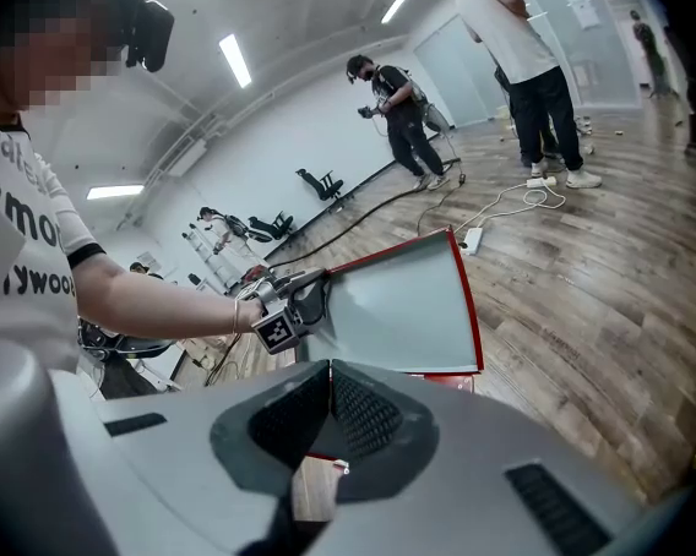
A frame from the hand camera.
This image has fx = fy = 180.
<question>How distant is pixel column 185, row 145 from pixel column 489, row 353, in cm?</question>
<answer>474.1 cm</answer>
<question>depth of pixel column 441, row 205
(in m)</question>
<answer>1.554 m</answer>
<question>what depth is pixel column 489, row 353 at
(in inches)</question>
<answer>23.7 in</answer>
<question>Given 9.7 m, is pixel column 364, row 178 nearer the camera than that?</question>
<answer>yes</answer>
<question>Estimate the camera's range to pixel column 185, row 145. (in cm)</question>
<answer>220.1 cm</answer>
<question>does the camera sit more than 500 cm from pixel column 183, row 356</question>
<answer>no</answer>
